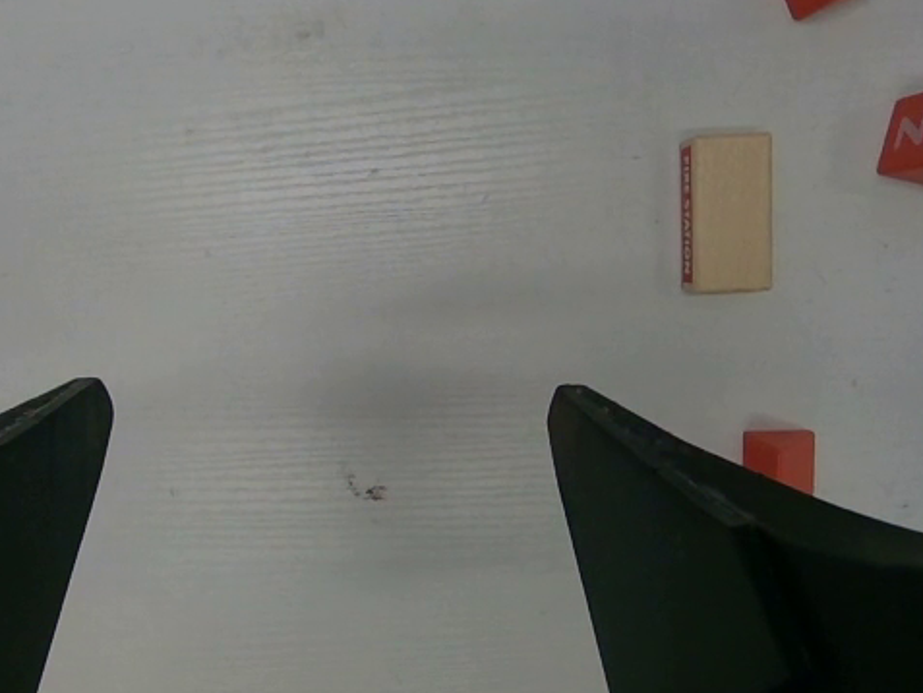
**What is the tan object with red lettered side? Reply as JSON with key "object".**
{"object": "wooden block"}

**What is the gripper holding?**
Nothing

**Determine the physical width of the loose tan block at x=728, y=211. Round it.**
3 cm

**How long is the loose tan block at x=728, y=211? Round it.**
6 cm

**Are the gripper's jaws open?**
Yes, the jaws are open.

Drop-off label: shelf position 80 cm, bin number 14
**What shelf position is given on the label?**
80 cm

